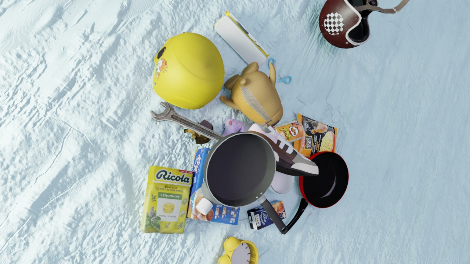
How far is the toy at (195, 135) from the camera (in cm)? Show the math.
Edge pixels: (184, 132), (213, 127)
Actual size ≈ 8.8 cm
Apparent size = √((213 − 184)² + (132 − 127)²) = 29 px
Focal length ≈ 340 px
Distance = focal length × actual size / apparent size = 340 × 8.8 / 29 = 103.2 cm
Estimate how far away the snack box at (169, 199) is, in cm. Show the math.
Edge pixels: (171, 168), (161, 233)
Actual size ≈ 18.2 cm
Apparent size = √((171 − 161)² + (233 − 168)²) = 66 px
Distance = focal length × actual size / apparent size = 340 × 18.2 / 66 = 93.8 cm
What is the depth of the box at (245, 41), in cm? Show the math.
Edge pixels: (220, 18), (262, 64)
Actual size ≈ 21.2 cm
Apparent size = √((262 − 220)² + (64 − 18)²) = 62 px
Distance = focal length × actual size / apparent size = 340 × 21.2 / 62 = 116.3 cm
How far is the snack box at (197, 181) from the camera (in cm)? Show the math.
Edge pixels: (209, 148), (209, 221)
Actual size ≈ 21.8 cm
Apparent size = 221 − 148 = 73 px
Distance = focal length × actual size / apparent size = 340 × 21.8 / 73 = 101.5 cm
